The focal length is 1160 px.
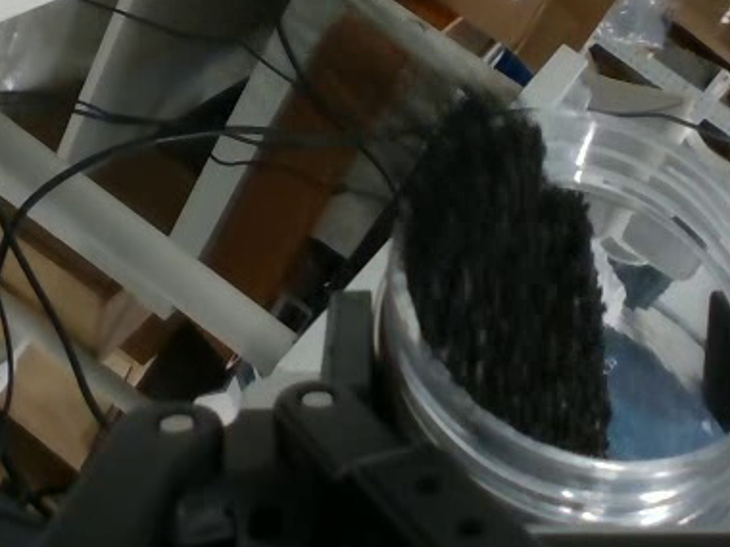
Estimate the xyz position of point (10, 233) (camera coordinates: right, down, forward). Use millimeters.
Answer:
(-222, -26, 729)

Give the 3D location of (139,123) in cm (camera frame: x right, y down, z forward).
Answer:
(-33.7, -22.4, 172.4)

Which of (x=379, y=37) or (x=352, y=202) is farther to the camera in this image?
(x=352, y=202)

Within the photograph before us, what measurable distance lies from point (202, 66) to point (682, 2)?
2.469 feet

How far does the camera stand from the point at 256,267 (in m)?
1.512

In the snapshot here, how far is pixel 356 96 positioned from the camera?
1.366 m

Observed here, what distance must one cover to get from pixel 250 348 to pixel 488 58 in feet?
2.636

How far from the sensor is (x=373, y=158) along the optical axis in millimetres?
1364

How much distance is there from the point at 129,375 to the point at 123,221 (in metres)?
1.165

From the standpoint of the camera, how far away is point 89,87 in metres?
1.500

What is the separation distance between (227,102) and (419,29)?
2.585 feet

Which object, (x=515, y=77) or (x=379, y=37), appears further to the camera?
(x=515, y=77)

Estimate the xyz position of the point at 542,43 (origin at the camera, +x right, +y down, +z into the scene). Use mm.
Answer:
(222, -288, 1436)

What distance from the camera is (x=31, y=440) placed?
2.246m

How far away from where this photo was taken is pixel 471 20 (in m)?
1.467

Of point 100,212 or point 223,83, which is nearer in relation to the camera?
point 100,212

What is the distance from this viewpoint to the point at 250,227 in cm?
149.2

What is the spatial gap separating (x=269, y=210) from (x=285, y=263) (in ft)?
0.237

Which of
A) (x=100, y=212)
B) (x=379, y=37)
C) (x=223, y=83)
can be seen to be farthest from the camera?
(x=223, y=83)

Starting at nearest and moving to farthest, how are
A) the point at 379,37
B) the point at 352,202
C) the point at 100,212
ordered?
the point at 100,212 < the point at 379,37 < the point at 352,202

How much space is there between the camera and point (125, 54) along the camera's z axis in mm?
1509

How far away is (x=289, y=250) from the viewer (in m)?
1.475

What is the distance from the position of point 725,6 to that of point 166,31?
0.890 meters
